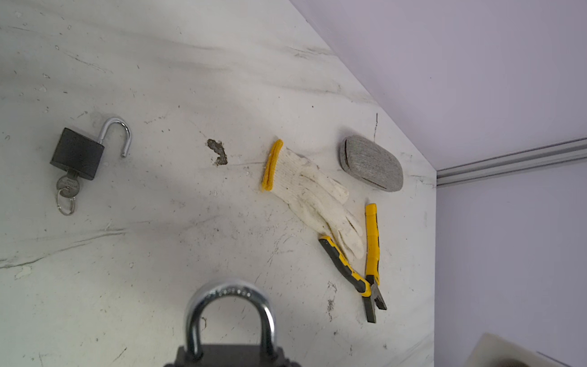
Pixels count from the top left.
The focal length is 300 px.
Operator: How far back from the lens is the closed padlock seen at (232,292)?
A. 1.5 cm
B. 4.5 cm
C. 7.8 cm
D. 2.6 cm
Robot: C. 7.8 cm
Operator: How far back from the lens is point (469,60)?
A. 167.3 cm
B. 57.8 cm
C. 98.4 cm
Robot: B. 57.8 cm
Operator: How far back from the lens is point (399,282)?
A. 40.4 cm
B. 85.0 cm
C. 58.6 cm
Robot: C. 58.6 cm
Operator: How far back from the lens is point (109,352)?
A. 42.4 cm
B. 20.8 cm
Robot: B. 20.8 cm
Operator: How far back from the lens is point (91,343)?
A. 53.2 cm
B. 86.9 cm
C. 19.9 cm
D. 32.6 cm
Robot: C. 19.9 cm
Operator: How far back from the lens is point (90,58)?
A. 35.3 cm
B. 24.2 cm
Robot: B. 24.2 cm
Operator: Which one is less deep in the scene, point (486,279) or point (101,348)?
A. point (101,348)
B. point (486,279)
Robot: A. point (101,348)
